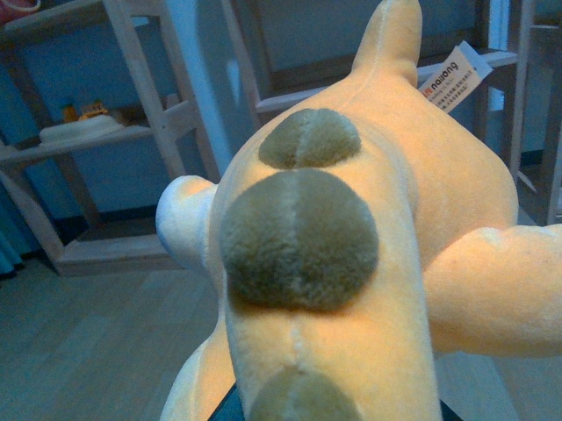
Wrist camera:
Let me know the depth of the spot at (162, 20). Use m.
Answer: 0.934 m
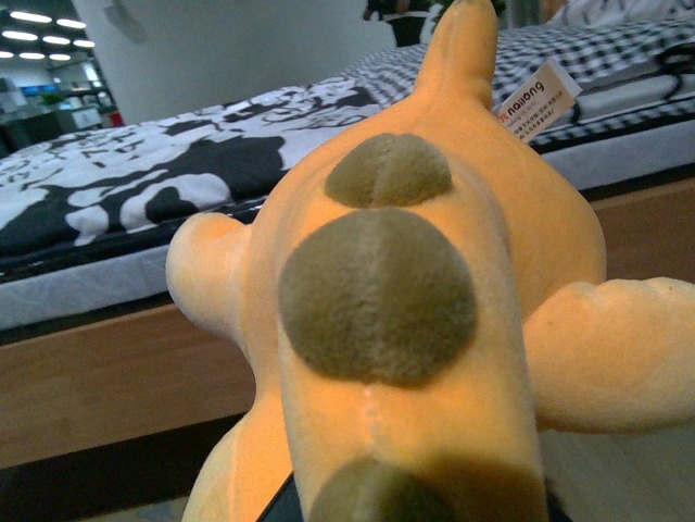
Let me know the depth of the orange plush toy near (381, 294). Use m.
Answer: 0.055 m
